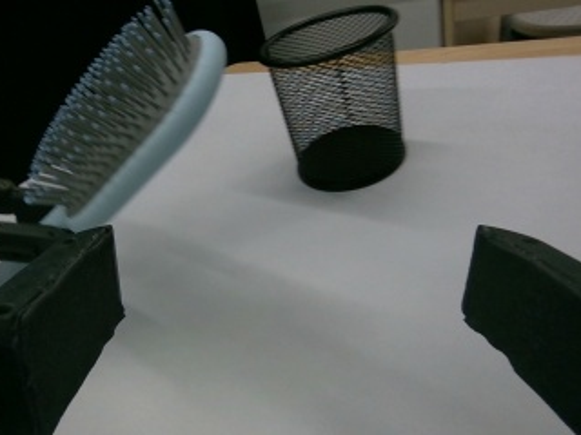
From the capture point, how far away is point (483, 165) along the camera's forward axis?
0.873 ft

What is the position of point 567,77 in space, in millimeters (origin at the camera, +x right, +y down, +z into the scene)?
(212, -108, 321)

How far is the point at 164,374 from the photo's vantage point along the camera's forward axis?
0.658 feet

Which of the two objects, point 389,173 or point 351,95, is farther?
point 389,173

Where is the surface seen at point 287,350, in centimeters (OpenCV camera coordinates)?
(-0.2, 6.6, 19.5)

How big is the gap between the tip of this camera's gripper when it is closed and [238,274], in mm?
140

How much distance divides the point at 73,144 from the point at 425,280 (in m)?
0.190

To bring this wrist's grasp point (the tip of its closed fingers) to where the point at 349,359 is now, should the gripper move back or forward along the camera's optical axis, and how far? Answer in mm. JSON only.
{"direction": "forward", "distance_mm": 70}

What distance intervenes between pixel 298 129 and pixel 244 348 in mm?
146

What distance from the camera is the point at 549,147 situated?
0.862ft

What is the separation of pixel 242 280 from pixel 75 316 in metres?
0.172

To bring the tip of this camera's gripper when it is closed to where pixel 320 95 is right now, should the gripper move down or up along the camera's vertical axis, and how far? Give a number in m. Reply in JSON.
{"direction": "up", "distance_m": 0.080}

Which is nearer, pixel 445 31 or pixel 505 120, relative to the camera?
pixel 505 120

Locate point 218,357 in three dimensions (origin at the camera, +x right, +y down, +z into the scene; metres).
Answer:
(-0.037, 0.073, 0.201)

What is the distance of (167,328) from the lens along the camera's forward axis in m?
0.225

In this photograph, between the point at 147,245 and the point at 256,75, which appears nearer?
the point at 147,245

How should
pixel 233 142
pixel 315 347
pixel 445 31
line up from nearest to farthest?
1. pixel 315 347
2. pixel 233 142
3. pixel 445 31

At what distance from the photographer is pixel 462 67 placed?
1.255 ft

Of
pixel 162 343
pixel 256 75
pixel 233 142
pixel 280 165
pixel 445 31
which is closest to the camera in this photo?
pixel 162 343

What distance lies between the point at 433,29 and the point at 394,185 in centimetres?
130.0

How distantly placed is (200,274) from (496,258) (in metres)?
0.197

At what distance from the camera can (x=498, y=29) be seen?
5.518ft

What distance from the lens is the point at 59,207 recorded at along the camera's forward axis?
0.201 meters

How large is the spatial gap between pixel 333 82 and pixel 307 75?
0.051ft

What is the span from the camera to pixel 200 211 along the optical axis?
1.030ft

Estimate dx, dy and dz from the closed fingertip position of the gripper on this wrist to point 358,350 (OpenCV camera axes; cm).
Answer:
(3.2, 5.5, 7.3)

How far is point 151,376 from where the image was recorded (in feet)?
0.663
